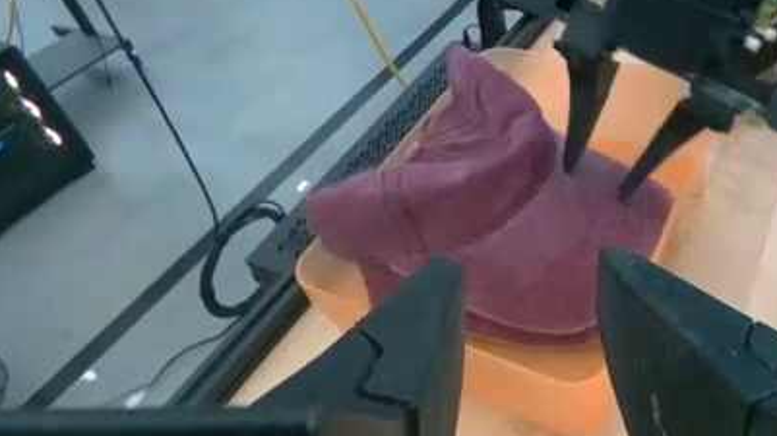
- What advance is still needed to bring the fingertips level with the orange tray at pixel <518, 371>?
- 14cm
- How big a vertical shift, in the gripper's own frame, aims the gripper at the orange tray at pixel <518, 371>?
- down 13cm
